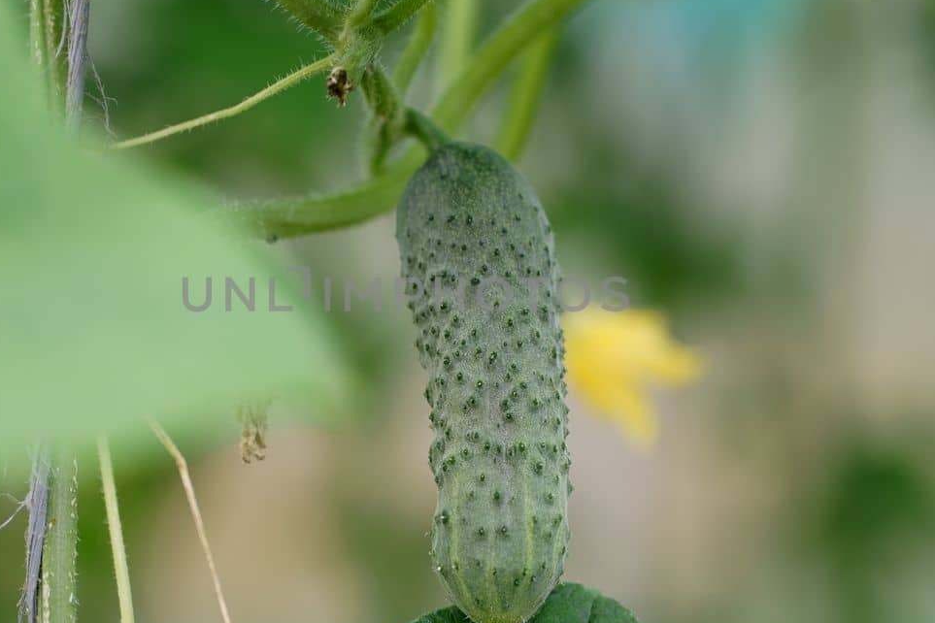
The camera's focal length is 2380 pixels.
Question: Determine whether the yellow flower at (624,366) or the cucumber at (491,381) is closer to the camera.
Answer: The cucumber sits closer.

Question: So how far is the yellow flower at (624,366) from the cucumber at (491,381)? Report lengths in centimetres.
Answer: About 21.0 centimetres.

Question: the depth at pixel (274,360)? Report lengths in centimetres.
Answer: I'd estimate 23.2 centimetres.

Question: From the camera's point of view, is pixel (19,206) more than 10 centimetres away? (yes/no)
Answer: Yes.

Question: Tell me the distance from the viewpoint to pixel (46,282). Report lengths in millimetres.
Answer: Roughly 244 millimetres from the viewpoint.

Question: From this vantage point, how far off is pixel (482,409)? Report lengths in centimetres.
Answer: Its depth is about 40.2 centimetres.

